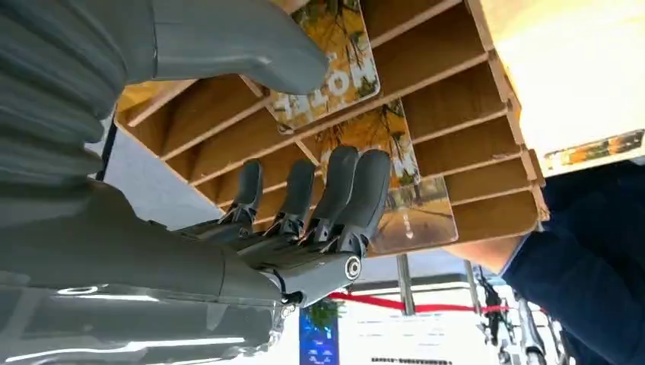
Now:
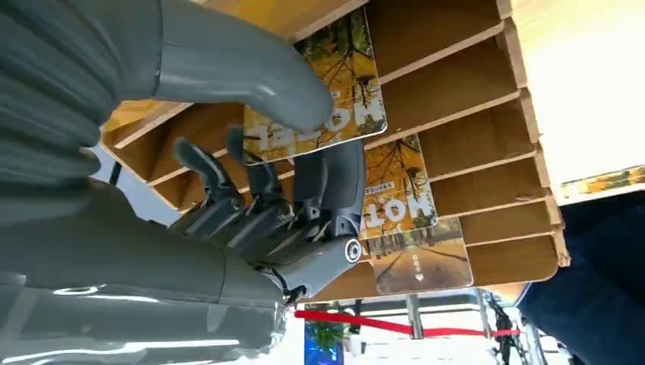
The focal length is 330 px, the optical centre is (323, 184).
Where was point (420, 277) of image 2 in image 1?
[411, 235]
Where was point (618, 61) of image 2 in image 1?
[588, 30]
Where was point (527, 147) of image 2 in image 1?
[499, 106]
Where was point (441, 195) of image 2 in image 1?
[425, 156]
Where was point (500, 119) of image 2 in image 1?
[474, 81]
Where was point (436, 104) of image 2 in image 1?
[416, 68]
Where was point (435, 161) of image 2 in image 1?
[417, 124]
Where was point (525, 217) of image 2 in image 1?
[504, 173]
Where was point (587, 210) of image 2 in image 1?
[570, 184]
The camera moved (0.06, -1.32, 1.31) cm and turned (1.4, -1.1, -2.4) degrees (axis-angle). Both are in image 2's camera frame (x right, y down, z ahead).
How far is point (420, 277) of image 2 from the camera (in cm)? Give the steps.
Same point in image 1: (411, 235)
Lens distortion: small
Without the rotation = (411, 235) rotated by (-1.4, 1.1, 2.4) degrees = (416, 247)
Parallax in y = 247 - 277 = -30 px
Pixels from centre = 247 - 184 = 63 px
Depth = (focal length · move down - pixels from centre · move ahead) / parallax = (330 · (-1.32) - 63 · 1.31) / (-30) = (-435.6 - 82.53) / (-30) = -518.13 / (-30) = 17.3 cm
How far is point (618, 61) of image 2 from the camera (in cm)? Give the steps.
Same point in image 1: (588, 30)
Lens distortion: small
Without the rotation = (588, 30) rotated by (-1.4, 1.1, 2.4) degrees = (602, 49)
Parallax in x = 602 - 618 = -16 px
Pixels from centre = 602 - 323 = 279 px
Depth = (focal length · move right - pixels from centre · move ahead) / parallax = (330 · 0.06 - 279 · 1.31) / (-16) = (19.8 - 365.49) / (-16) = -345.69 / (-16) = 21.6 cm
